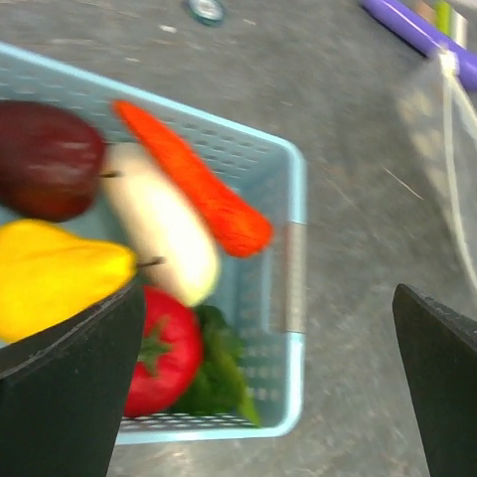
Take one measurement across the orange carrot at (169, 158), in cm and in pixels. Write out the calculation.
Physical size ~ 14.0 cm
Edges: (113, 102), (261, 250)
Size in pixels = sqrt((261 - 113)**2 + (250 - 102)**2) = 209 px
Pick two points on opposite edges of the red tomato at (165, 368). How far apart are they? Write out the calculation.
Physical size ~ 6.6 cm
Edges: (159, 410), (176, 302)
Size in pixels = sqrt((176 - 159)**2 + (410 - 302)**2) = 109 px
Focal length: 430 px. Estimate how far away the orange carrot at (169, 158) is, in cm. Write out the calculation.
Distance = focal length * physical size / size in pixels = 430 * 14.0 / 209 = 28.8 cm
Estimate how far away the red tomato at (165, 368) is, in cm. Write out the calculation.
Distance = focal length * physical size / size in pixels = 430 * 6.6 / 109 = 26.0 cm
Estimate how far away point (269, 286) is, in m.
0.321
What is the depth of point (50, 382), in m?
0.085
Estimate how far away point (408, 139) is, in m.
0.547
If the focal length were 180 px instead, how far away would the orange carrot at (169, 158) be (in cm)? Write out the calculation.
Distance = focal length * physical size / size in pixels = 180 * 14.0 / 209 = 12.1 cm
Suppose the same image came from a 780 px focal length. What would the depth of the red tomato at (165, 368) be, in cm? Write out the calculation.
Distance = focal length * physical size / size in pixels = 780 * 6.6 / 109 = 47.2 cm
